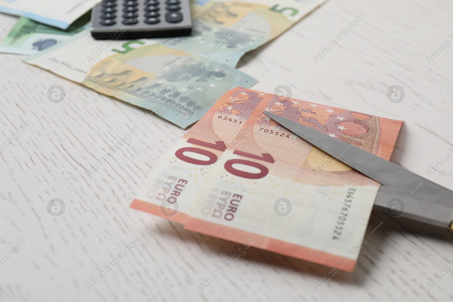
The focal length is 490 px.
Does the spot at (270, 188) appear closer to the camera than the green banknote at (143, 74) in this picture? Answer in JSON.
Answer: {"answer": true}
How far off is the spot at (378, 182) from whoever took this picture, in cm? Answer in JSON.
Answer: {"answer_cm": 17.0}
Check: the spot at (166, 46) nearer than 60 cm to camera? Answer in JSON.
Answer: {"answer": true}
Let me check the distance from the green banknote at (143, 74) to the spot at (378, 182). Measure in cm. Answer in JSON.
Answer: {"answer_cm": 12.9}
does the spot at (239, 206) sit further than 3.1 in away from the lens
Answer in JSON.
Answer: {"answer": true}
